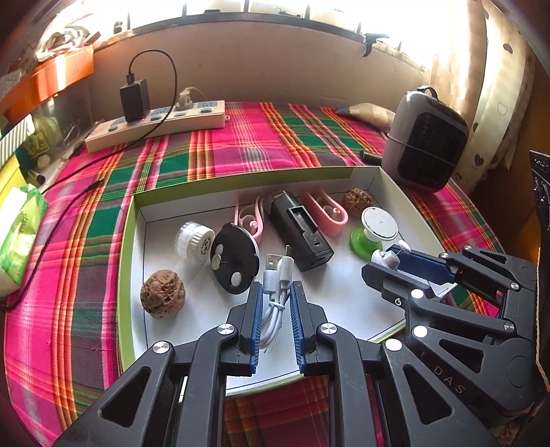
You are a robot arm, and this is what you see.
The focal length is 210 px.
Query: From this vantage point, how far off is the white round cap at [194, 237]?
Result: 130 millimetres
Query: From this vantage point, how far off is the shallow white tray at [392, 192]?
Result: 192 millimetres
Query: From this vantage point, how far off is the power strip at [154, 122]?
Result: 251 millimetres
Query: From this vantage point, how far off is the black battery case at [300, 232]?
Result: 151 millimetres
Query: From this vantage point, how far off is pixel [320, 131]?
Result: 323 millimetres
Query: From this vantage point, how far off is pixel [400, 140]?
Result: 205 millimetres
